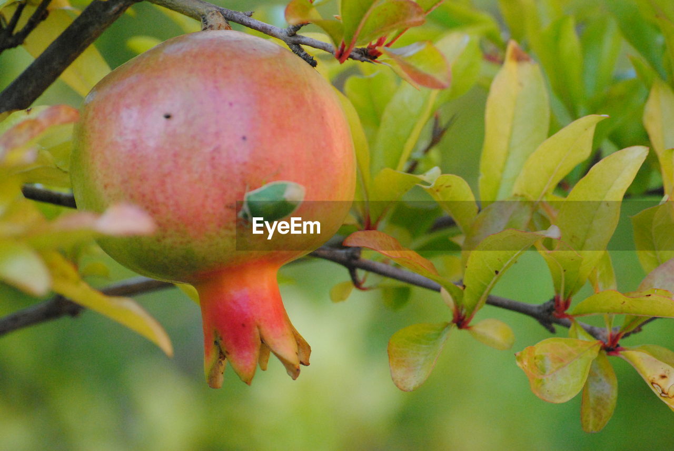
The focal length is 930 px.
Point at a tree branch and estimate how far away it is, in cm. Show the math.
Location: (372, 266)
Opposite edges: (24, 189), (602, 330)
Span in the image = sqrt((602 - 24)^2 + (330 - 189)^2) = 595 px
Actual span: about 19.2 cm
Distance = focal length * actual span / span in the image = 930 * 19.2 / 595 = 30.0 cm
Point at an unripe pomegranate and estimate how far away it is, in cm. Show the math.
Location: (208, 168)
Opposite edges: (184, 36), (262, 367)
Span in the image = sqrt((262 - 184)^2 + (367 - 36)^2) = 340 px
Actual span: about 8.1 cm
Distance = focal length * actual span / span in the image = 930 * 8.1 / 340 = 22.2 cm
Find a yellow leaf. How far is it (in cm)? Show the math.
Location: (105, 303)
Opposite edges: (42, 256), (172, 347)
Span in the image = sqrt((172 - 42)^2 + (347 - 256)^2) = 159 px
Actual span: about 3.4 cm
Distance = focal length * actual span / span in the image = 930 * 3.4 / 159 = 19.9 cm
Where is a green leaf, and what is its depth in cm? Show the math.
Location: (512, 123)
Opposite edges: (495, 199), (526, 55)
Span in the image = sqrt((526 - 495)^2 + (199 - 55)^2) = 147 px
Actual span: about 5.0 cm
Distance = focal length * actual span / span in the image = 930 * 5.0 / 147 = 31.6 cm
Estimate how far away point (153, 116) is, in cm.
21.5
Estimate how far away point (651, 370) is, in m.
0.266
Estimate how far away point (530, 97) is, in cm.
31.9
